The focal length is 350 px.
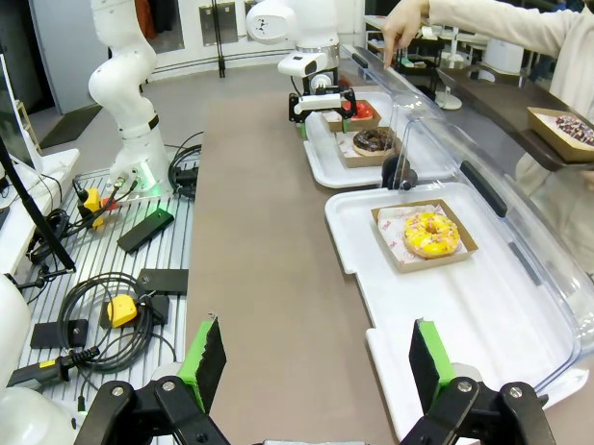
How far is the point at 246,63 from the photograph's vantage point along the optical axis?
3831 mm

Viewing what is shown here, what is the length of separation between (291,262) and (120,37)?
650 mm

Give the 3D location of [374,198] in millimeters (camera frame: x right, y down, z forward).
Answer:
(141, -44, 620)

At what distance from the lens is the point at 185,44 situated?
3513mm

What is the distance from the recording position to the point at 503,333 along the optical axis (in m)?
0.418

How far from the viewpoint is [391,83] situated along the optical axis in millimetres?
627

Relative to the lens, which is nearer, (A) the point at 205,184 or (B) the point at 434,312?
(B) the point at 434,312

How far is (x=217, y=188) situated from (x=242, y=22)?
140.24 inches

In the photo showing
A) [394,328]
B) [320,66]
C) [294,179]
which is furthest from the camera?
[294,179]

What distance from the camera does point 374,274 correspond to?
51.4 cm

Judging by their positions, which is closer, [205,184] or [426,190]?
[426,190]

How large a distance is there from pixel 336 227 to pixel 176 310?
1.166 feet

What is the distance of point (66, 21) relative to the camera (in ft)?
9.227

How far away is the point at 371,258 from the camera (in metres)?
0.540

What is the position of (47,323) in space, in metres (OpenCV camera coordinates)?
(-0.545, 0.216, 0.601)

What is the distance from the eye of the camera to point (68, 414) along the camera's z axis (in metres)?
0.325

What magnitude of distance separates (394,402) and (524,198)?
290 mm

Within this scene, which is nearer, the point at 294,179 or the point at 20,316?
the point at 20,316

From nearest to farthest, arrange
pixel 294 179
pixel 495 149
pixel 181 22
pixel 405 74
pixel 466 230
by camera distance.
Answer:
1. pixel 466 230
2. pixel 294 179
3. pixel 495 149
4. pixel 405 74
5. pixel 181 22

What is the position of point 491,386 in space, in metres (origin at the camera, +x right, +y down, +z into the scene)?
(0.248, 0.209, 0.361)

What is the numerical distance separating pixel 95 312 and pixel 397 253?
614mm

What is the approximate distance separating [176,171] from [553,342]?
3.204ft

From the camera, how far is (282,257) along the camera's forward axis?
0.559 meters
